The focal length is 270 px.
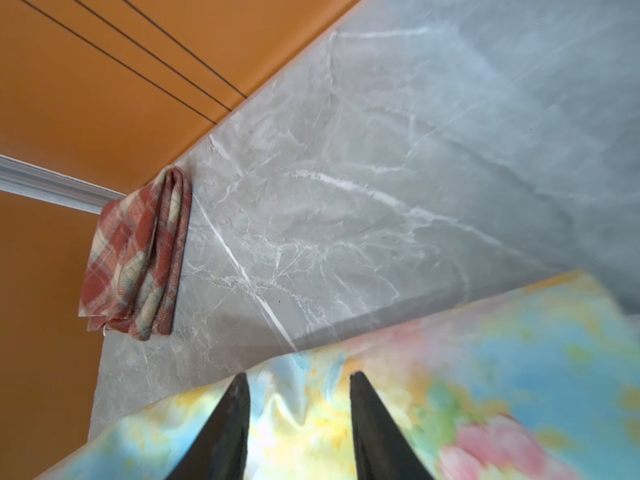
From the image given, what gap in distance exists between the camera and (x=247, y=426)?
0.290ft

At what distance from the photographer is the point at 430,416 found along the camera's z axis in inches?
4.95

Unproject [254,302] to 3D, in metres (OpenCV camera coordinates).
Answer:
(-0.063, 0.054, 0.251)

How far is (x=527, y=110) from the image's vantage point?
15.7 cm

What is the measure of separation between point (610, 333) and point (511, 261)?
0.151 feet

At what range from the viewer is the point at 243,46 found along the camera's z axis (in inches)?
12.13

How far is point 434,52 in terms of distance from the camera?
0.641ft

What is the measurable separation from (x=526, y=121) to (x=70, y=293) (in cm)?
67.9

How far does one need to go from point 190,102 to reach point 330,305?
1.126 feet

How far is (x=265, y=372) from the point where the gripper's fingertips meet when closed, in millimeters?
98

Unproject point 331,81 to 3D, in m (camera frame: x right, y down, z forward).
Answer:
(0.009, -0.139, 0.251)

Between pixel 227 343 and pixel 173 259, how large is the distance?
0.14 m

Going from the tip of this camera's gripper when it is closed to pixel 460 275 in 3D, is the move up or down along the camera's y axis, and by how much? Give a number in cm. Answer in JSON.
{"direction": "up", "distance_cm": 3.0}

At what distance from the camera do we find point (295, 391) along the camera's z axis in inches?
6.68

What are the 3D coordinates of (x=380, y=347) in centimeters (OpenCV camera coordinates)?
(3.1, 5.4, 14.9)

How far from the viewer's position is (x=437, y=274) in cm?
16.6

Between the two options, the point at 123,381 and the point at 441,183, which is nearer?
the point at 441,183

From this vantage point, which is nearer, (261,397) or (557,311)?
(557,311)

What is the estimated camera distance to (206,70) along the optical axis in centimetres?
32.9

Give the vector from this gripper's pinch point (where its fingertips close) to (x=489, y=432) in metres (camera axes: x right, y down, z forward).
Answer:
(0.075, 0.024, 0.020)

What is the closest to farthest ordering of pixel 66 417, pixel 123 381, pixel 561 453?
pixel 561 453, pixel 123 381, pixel 66 417

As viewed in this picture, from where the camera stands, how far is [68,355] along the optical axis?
0.44 m

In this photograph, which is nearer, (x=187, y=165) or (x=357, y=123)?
(x=357, y=123)

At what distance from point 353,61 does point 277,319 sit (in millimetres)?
222

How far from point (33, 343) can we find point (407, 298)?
0.60 meters

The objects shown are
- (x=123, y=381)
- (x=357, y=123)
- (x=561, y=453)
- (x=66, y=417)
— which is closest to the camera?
(x=561, y=453)

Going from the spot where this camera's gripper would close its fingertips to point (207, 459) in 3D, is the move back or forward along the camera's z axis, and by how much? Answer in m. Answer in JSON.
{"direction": "back", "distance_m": 0.035}
